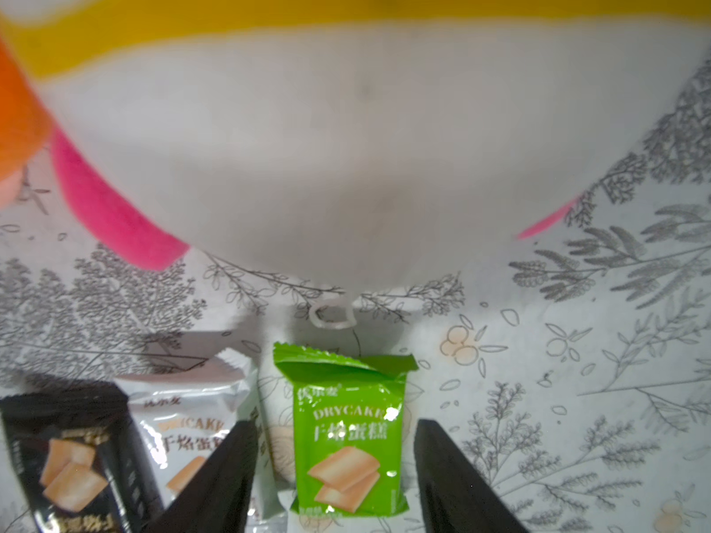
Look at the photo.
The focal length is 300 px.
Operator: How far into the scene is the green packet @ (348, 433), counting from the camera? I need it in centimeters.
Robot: 11.6cm.
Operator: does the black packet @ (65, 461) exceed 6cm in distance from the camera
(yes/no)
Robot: Yes.
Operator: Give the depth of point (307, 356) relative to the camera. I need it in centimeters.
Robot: 10.9cm.
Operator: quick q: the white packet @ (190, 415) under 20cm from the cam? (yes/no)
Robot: Yes.
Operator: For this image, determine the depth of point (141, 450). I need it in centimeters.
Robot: 12.8cm.
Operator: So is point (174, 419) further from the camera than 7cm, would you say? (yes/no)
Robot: Yes.
